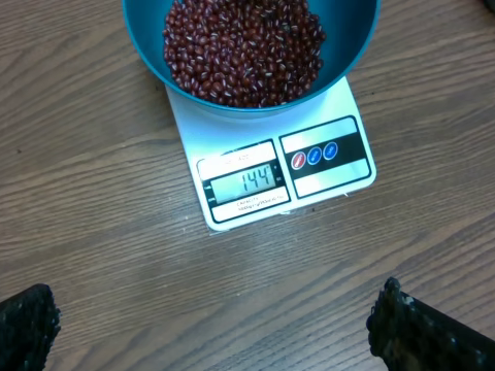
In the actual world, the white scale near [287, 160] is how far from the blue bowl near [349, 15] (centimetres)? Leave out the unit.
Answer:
11.5
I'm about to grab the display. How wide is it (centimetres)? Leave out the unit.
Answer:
2.1
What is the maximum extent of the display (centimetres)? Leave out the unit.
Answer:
5.1
